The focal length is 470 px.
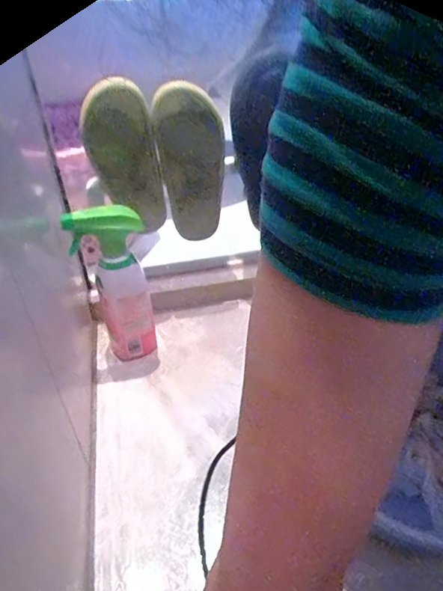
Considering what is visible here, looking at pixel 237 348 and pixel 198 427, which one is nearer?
pixel 198 427

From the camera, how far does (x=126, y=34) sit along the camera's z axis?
55.7 cm

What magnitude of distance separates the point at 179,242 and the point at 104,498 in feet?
1.702

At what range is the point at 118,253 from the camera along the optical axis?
580 millimetres

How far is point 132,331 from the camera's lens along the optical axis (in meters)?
0.634

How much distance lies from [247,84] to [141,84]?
13.9 centimetres

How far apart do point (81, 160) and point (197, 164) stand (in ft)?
0.580

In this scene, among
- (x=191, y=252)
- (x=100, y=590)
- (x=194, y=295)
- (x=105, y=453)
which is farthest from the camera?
(x=191, y=252)

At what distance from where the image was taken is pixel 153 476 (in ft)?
1.772

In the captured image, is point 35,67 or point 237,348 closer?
point 35,67

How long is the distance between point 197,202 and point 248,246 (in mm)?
361

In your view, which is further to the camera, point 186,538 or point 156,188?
point 156,188

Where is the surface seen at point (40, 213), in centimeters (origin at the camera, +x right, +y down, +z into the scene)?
(-24.6, -11.1, 63.9)

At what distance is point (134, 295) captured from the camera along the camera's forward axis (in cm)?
61.0

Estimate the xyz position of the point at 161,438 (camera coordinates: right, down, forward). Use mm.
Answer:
(-74, 176, 579)

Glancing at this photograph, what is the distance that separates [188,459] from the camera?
1.822 ft

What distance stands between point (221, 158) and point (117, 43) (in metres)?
0.192

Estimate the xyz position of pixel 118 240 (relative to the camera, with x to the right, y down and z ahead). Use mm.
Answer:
(-126, -67, 576)

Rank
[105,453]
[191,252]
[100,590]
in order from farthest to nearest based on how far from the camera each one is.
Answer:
[191,252] → [105,453] → [100,590]

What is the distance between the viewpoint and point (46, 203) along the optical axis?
65.8cm

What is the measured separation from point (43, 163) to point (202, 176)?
22.0cm

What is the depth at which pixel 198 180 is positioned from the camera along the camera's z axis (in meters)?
0.653

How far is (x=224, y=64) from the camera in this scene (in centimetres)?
61.5
